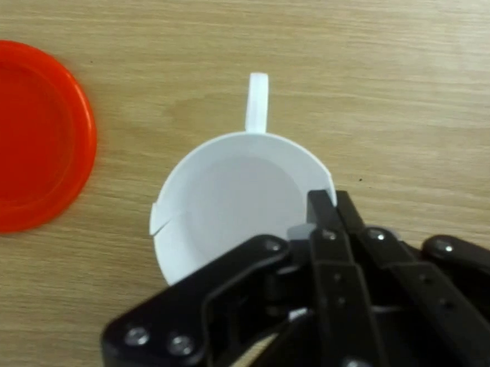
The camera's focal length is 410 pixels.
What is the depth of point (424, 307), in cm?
8.8
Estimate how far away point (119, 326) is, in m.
0.088
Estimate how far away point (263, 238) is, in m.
0.122
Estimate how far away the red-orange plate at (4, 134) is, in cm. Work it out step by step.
Actual span ≈ 13.7 cm
Edges: (1, 40), (1, 232)
Span in pixels = 232 - 40 = 192 px
Distance from the camera = focal length × actual span / span in pixels = 410 × 13.7 / 192 = 29.3 cm
